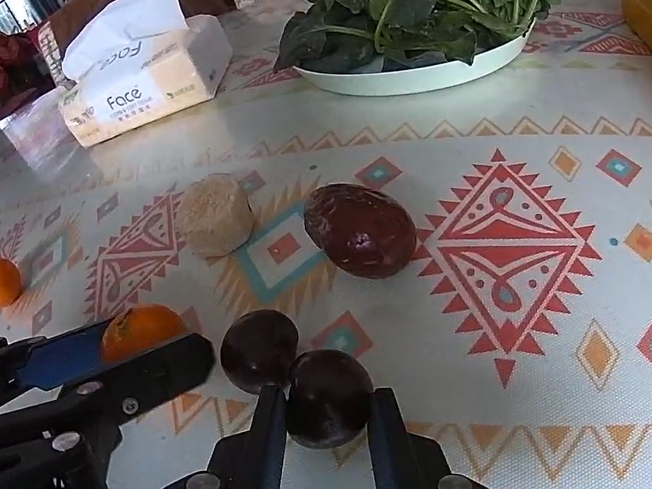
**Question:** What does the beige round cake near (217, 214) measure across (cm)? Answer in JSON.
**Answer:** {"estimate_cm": 3.3}

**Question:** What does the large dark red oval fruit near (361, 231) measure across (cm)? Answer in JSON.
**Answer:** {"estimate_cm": 3.1}

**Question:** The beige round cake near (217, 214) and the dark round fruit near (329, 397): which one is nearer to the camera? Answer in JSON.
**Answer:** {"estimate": "dark round fruit"}

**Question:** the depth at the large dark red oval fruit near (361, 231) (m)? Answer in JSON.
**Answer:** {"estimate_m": 0.148}

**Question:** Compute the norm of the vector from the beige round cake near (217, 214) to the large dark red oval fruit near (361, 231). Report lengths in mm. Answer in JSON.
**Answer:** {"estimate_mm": 70}

